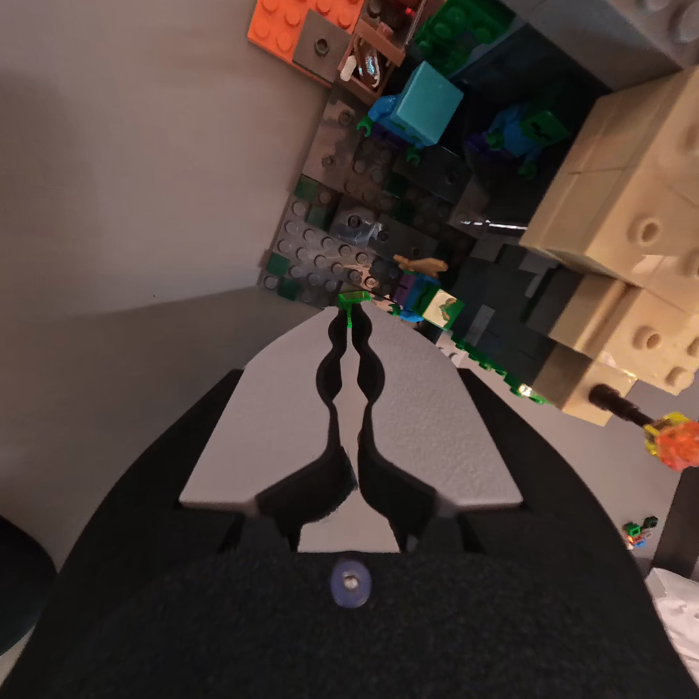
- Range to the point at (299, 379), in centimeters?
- 9.2 centimeters.
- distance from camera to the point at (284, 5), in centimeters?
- 11.4 centimeters.
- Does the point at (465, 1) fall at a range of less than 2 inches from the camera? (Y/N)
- N.
